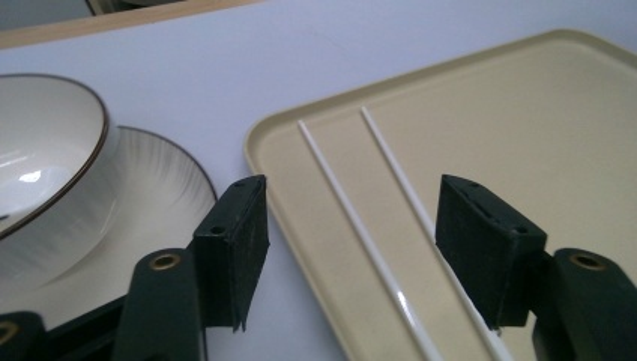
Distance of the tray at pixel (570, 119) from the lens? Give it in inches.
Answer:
10.4
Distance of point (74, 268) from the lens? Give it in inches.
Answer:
6.7
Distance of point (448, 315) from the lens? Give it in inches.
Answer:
6.5
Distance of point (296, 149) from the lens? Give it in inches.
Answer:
9.2
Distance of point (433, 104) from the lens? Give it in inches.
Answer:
10.7
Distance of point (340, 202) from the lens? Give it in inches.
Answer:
8.1
